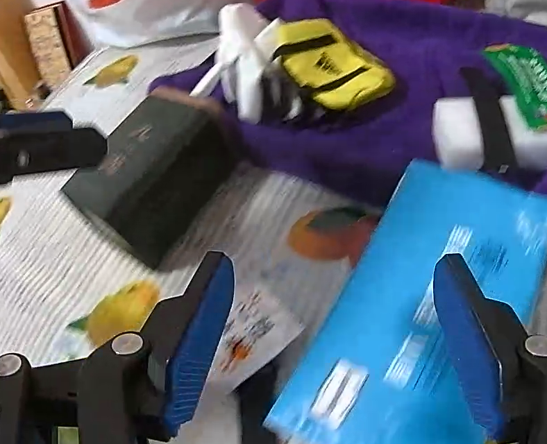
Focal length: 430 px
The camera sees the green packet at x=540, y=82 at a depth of 257 mm.
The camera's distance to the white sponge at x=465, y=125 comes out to 250 mm.
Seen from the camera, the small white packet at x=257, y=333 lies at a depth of 241 mm.
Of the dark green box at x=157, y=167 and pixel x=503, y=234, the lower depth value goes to pixel x=503, y=234.
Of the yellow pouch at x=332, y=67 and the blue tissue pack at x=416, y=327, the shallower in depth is the blue tissue pack.
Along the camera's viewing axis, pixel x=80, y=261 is 331 mm out.
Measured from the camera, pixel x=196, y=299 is 93 mm away.
